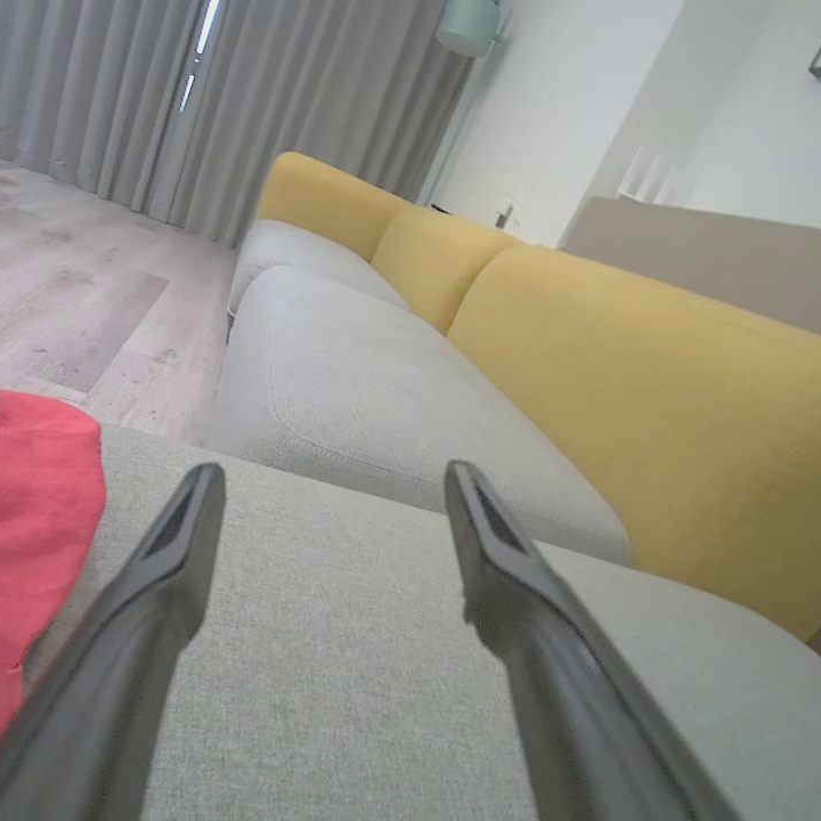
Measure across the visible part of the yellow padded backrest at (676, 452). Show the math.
Actual size ≈ 40.9 cm
Edges: (634, 550), (738, 309)
Apparent size = √((738 - 634)² + (550 - 309)²) = 262 px
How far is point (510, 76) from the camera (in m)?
2.671
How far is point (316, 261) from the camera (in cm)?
181.4
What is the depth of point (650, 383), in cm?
90.1
